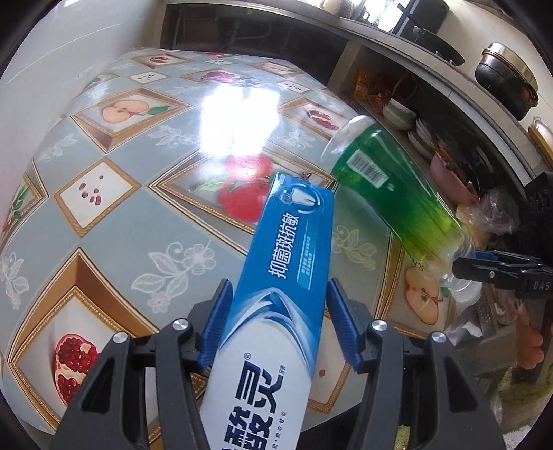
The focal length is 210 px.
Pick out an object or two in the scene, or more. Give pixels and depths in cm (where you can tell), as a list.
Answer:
- pot [506,80]
- fruit-patterned table [145,166]: 15.6 cm
- bottle [390,193]: 15.9 cm

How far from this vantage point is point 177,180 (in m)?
0.159

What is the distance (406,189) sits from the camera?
151 millimetres

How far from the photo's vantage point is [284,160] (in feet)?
0.696

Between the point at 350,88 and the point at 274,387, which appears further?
the point at 350,88

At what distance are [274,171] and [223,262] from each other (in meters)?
0.105

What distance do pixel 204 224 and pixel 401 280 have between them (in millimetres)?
179

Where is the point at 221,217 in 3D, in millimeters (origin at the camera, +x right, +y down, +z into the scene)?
(-41, -12, 153)

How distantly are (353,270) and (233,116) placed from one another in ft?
0.735

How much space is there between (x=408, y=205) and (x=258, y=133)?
7.00 inches

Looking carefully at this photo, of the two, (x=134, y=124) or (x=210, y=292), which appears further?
(x=134, y=124)

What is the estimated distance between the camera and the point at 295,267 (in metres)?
0.107

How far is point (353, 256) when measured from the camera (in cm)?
17.0

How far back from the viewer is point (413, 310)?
0.159 meters

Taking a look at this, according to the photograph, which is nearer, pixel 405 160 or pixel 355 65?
pixel 405 160

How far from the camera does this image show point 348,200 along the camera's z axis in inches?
8.18

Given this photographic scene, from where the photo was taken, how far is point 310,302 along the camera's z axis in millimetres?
98

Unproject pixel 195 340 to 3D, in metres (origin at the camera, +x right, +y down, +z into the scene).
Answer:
(-0.030, 0.040, 0.069)
